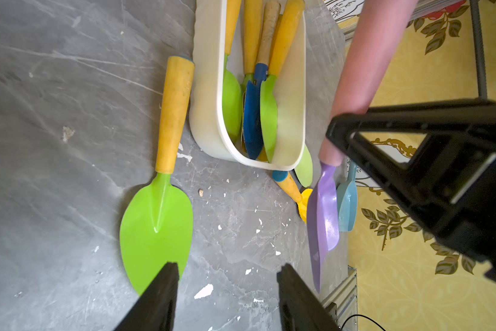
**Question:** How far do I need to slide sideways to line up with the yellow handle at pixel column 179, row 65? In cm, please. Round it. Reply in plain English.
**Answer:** Estimate: 4cm to the left.

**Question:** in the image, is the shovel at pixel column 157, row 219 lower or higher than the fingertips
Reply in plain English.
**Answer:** In the image, the shovel at pixel column 157, row 219 appears higher than the fingertips.

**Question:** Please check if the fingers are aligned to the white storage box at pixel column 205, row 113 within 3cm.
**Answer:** No

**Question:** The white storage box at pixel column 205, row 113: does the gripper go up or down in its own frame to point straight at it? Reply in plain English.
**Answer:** It's up in the gripper's frame.

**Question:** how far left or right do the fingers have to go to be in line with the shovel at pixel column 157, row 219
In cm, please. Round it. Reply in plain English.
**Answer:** I'd say 6cm to the left.

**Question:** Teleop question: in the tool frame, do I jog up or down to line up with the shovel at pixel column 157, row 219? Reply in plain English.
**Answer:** The gripper should go down.

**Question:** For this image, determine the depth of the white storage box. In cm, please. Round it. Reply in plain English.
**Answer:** Looks like 19cm.

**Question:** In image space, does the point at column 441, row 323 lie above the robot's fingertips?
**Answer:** No.

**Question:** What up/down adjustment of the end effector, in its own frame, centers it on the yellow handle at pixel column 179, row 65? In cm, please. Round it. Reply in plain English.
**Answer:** Target offset 8cm up.

